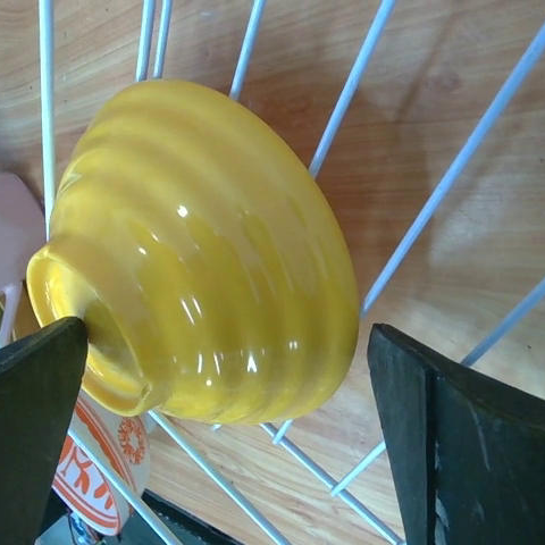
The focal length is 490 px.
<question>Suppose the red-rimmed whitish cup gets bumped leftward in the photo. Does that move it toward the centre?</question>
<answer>no</answer>
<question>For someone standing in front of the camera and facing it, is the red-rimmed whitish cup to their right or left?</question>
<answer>right</answer>
